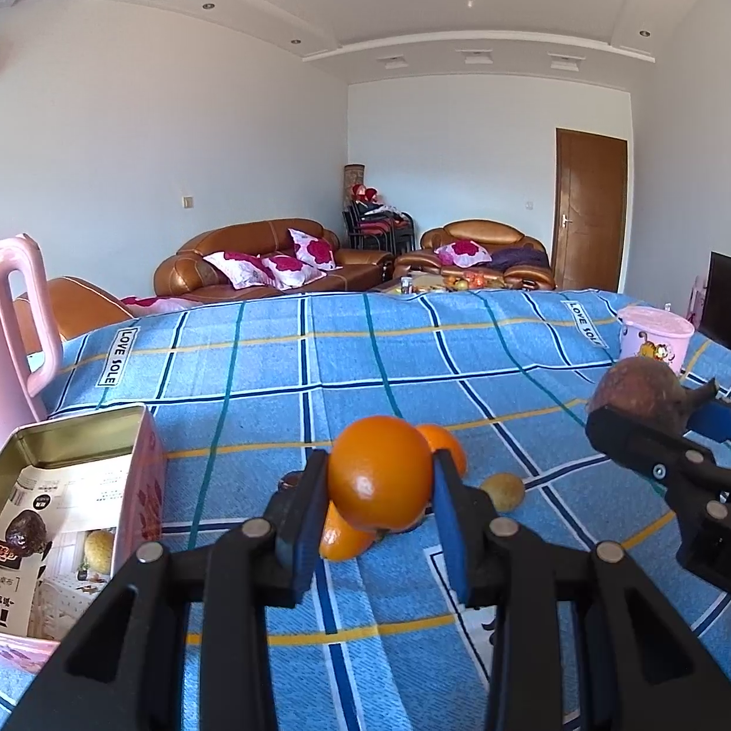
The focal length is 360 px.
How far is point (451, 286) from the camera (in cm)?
198.7
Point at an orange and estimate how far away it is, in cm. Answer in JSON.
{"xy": [378, 461], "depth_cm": 10.4}
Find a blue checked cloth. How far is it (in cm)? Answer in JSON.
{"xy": [244, 386], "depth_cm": 33.4}
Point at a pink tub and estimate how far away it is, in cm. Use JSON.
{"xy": [656, 334], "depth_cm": 30.7}
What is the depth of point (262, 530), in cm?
7.5
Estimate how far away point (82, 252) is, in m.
1.566
